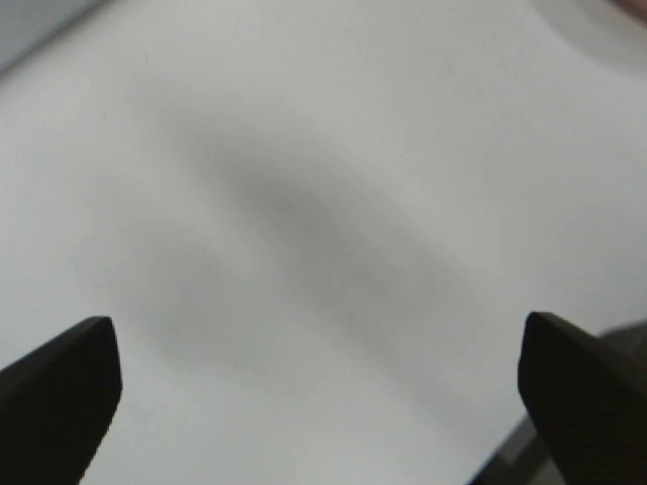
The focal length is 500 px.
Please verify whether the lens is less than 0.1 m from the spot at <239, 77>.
no
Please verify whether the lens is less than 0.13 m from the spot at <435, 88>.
no
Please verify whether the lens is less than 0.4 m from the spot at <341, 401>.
yes
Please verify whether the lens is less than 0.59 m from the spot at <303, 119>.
yes
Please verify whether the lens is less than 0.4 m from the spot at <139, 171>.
yes
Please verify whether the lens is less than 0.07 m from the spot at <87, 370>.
no
